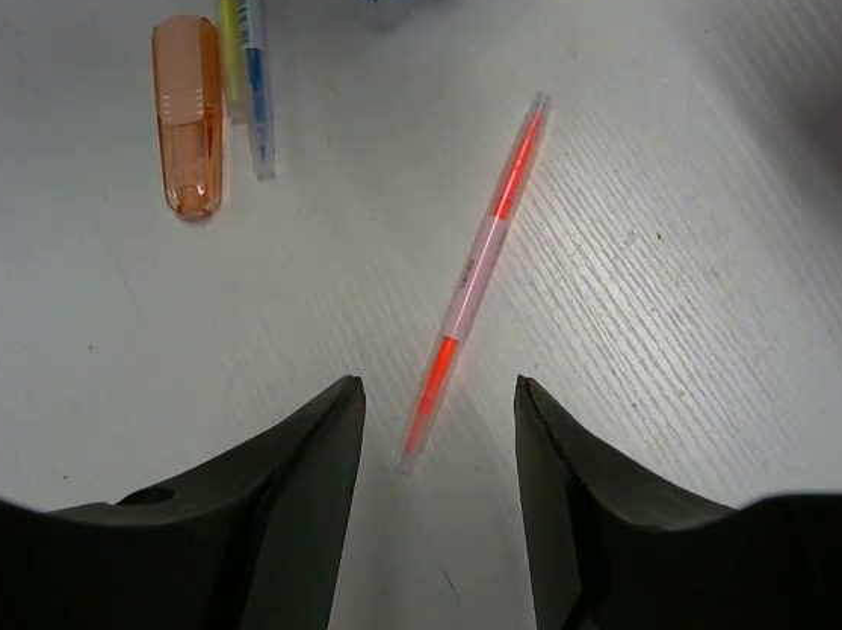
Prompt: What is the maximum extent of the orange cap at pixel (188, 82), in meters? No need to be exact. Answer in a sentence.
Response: Along its longest axis, the orange cap at pixel (188, 82) measures 0.09 meters.

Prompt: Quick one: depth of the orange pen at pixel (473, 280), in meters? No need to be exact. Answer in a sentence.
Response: The orange pen at pixel (473, 280) lies at roughly 0.22 meters from the camera.

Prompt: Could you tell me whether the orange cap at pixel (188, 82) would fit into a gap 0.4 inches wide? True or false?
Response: False.

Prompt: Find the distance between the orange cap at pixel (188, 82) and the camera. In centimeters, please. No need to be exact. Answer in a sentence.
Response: The orange cap at pixel (188, 82) is at a depth of 24 centimeters.

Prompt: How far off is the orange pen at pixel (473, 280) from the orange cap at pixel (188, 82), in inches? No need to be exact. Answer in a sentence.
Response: As the crow flies, the orange cap at pixel (188, 82) to the orange pen at pixel (473, 280) is 6 inches.

